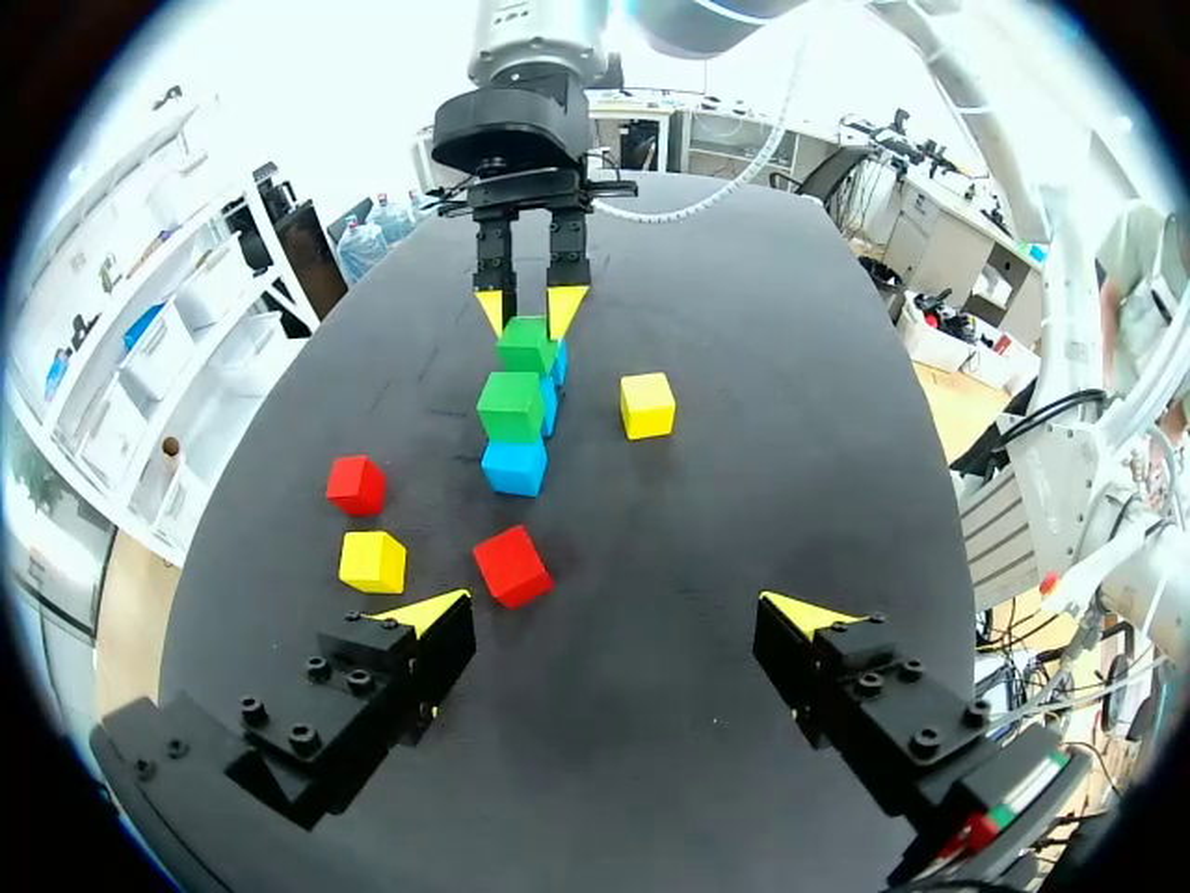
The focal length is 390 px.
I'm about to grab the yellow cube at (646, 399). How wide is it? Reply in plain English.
Looks like 3.5 cm.
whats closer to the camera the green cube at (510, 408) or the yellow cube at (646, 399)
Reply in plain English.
Going with the green cube.
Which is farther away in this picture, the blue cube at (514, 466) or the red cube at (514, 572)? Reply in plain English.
The blue cube is farther.
